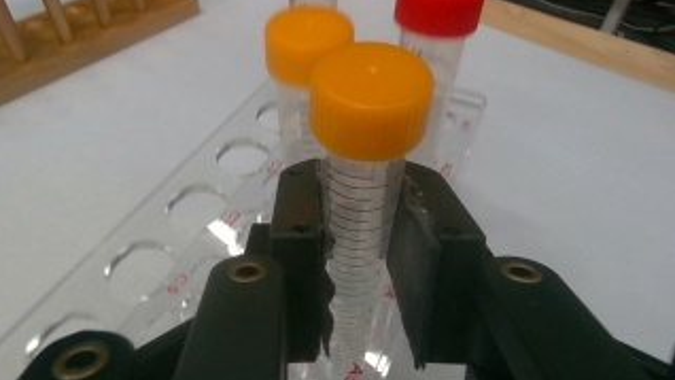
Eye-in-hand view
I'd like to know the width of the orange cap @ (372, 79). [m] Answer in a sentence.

To grasp the orange cap @ (372, 79), the gripper must open about 0.016 metres.

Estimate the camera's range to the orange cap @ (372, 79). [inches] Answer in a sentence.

The camera is separated from the orange cap @ (372, 79) by 2.5 inches.

